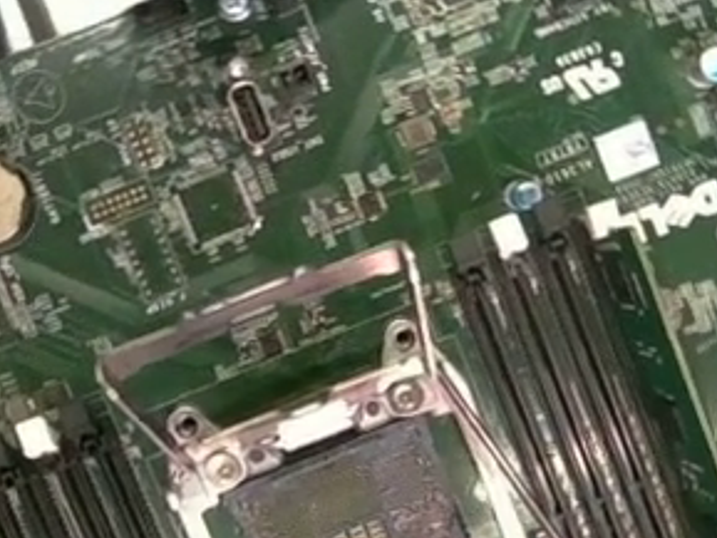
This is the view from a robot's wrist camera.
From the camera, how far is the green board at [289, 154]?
235 millimetres

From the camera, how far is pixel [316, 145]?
236 millimetres

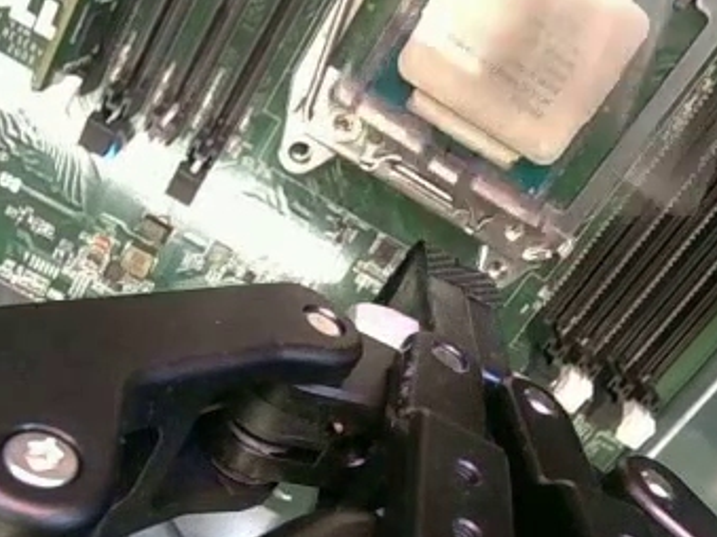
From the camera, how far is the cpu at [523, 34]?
182 millimetres

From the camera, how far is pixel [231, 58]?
191 millimetres

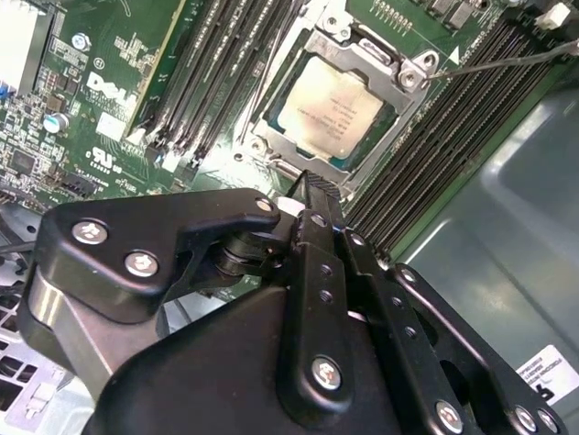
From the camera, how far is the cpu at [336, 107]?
184 millimetres

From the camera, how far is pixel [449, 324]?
108 millimetres

